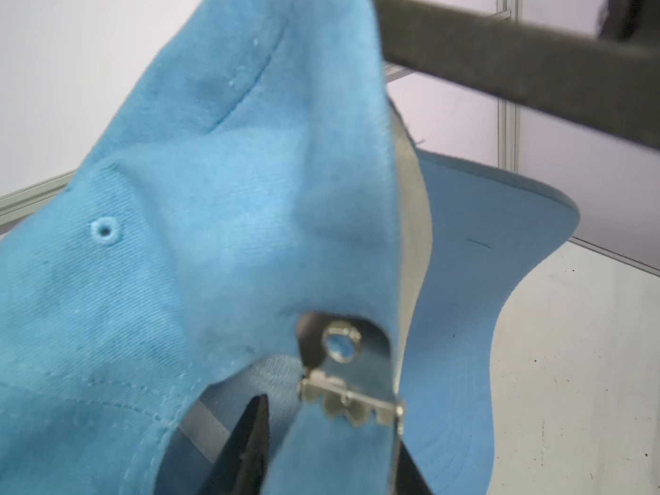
(1) Looking at this photo, would you say the point at (484, 20) is nearer to the camera than the point at (139, 86)? Reply YES or NO.
Solution: YES
(2) Measure the straight-line distance from the point at (323, 142) to the point at (222, 152).
Solution: 0.027 meters
(3) What's the range from the camera to the point at (633, 405)?
Solution: 0.408 meters
(4) Can you tell how far the point at (115, 277) is from the camera?
Solution: 0.083 meters
(5) How far is the point at (323, 142) from where the picture was taken?
Solution: 0.062 meters
(6) Depth reading at the point at (240, 473)?
Solution: 0.066 meters
(7) Work out how far the point at (222, 152) is from the camera's viewpoint.
Solution: 0.074 meters
(8) Estimate the real-world distance between the point at (139, 86) and the point at (115, 277).
Solution: 0.047 meters
